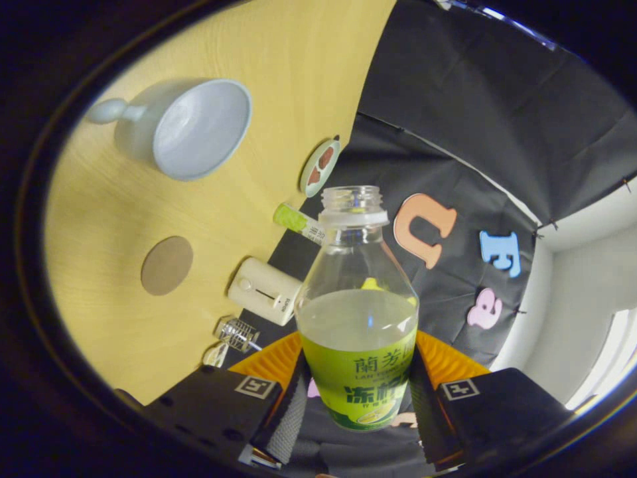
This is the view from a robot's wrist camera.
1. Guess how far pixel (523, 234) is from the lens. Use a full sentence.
The estimated depth of pixel (523, 234) from the camera is 82.7 cm.
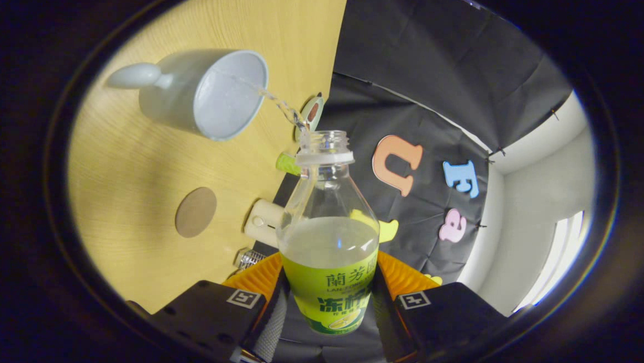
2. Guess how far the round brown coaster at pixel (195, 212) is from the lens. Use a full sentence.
The estimated depth of the round brown coaster at pixel (195, 212) from the camera is 28.6 cm.
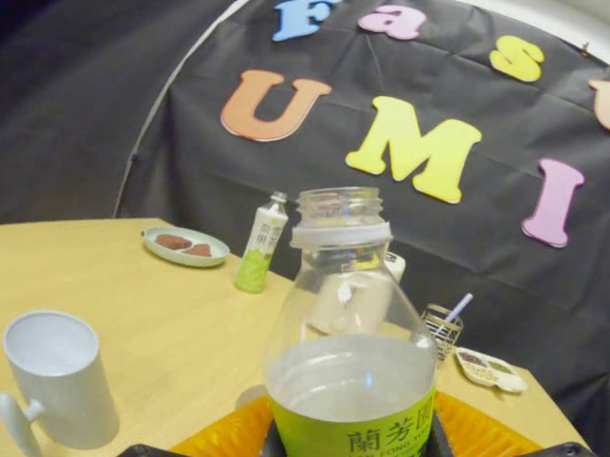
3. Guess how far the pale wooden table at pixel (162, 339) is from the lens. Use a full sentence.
The estimated depth of the pale wooden table at pixel (162, 339) from the camera is 32.3 cm.
